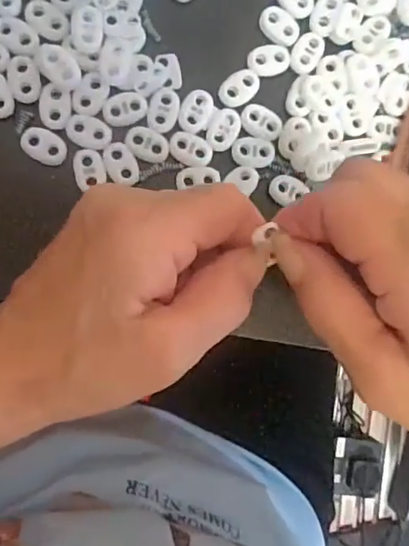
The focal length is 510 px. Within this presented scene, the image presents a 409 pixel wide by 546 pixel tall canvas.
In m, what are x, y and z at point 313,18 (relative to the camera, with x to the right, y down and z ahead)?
(0.058, -0.135, 0.269)

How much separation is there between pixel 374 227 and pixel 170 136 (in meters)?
0.13

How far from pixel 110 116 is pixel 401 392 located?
18.2 cm

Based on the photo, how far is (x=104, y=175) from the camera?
24.9 cm

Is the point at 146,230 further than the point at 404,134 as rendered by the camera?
No

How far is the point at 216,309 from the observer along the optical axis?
0.18 metres

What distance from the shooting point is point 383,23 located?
10.63 inches

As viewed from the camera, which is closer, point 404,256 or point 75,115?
point 404,256

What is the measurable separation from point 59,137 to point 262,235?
0.12m

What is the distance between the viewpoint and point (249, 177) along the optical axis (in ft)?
0.85

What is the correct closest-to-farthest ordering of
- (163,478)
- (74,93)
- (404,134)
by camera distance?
1. (74,93)
2. (404,134)
3. (163,478)

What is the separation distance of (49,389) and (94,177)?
0.12 meters

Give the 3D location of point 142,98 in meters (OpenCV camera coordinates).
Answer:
(-0.031, -0.087, 0.252)

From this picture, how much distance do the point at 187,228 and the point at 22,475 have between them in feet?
0.70

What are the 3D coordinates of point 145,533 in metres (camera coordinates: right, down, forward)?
(-0.031, 0.134, 0.261)

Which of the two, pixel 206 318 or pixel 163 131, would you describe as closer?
pixel 206 318

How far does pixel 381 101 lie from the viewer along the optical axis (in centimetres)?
27.1

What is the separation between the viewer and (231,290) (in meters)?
0.18

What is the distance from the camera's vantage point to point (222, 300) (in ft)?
0.58

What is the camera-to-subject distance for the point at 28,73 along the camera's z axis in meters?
0.24

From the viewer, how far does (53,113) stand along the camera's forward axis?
24.5cm

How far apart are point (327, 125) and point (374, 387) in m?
0.15

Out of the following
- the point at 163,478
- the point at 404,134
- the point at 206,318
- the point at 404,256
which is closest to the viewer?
the point at 404,256
